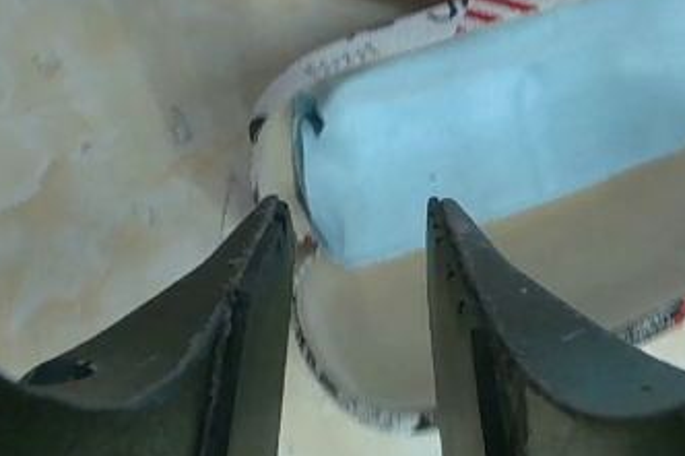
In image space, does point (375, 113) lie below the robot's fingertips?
no
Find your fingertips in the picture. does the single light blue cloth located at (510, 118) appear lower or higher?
higher
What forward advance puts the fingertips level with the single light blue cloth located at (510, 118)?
approximately 6.6 centimeters
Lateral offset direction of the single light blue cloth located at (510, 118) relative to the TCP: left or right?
right
